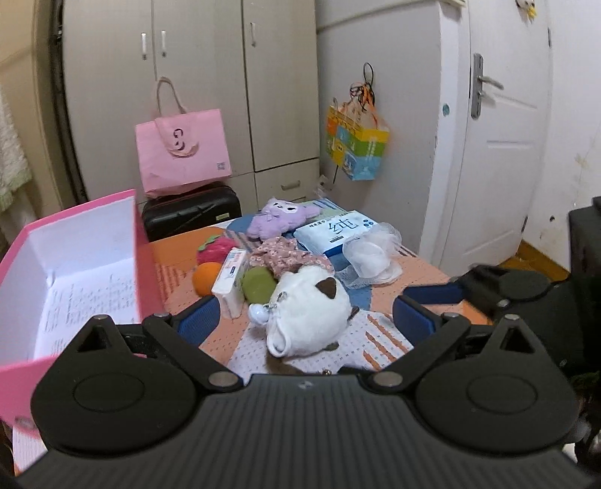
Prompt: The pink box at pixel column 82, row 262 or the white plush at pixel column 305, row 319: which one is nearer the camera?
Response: Between the pink box at pixel column 82, row 262 and the white plush at pixel column 305, row 319, the one that comes first in depth is the white plush.

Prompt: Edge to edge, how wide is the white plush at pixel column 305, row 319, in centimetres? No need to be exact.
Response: Edge to edge, the white plush at pixel column 305, row 319 spans 7 cm.

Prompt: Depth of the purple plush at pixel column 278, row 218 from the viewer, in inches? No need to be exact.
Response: Relative to the camera, the purple plush at pixel column 278, row 218 sits at a depth of 17 in.

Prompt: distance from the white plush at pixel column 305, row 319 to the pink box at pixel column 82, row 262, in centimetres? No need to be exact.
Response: The estimated distance from the pink box at pixel column 82, row 262 to the white plush at pixel column 305, row 319 is 36 cm.

